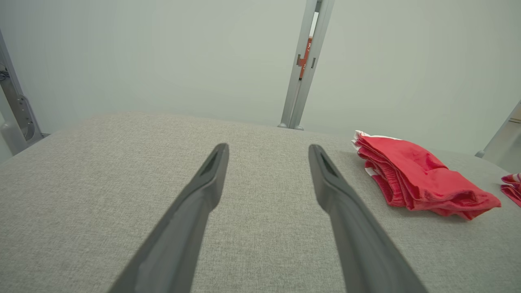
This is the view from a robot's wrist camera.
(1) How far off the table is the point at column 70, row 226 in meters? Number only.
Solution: 0.000
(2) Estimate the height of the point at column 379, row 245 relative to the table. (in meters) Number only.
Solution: 0.150
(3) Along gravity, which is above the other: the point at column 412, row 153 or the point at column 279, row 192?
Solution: point at column 412, row 153
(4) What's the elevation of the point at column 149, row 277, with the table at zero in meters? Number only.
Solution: 0.142
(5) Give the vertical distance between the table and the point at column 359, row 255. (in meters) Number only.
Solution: 0.147
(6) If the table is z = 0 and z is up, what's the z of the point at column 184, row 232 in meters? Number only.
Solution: 0.142
